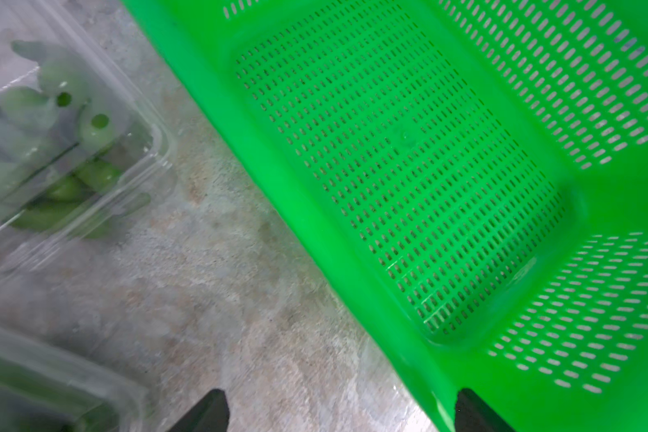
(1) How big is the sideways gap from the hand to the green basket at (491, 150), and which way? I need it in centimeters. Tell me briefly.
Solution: Approximately 13.2 cm right.
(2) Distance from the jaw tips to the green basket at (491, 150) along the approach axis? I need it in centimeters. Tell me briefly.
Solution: 18.8 cm.
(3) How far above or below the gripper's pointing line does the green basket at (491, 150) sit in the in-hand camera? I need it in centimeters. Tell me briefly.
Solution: It's 4.7 cm up.
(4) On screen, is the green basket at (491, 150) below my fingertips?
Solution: No.
